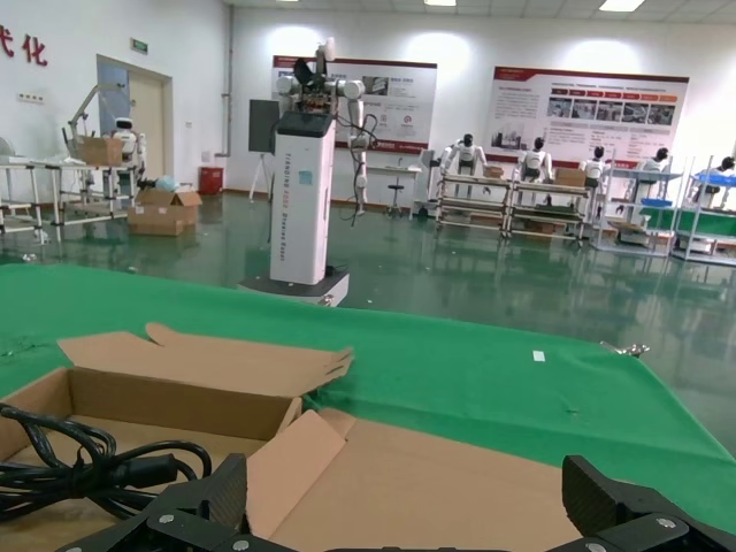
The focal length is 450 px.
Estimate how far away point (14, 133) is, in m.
4.521
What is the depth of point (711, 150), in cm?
567.9
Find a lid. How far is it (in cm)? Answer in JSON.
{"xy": [213, 362], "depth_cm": 57.4}
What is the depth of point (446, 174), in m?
5.857
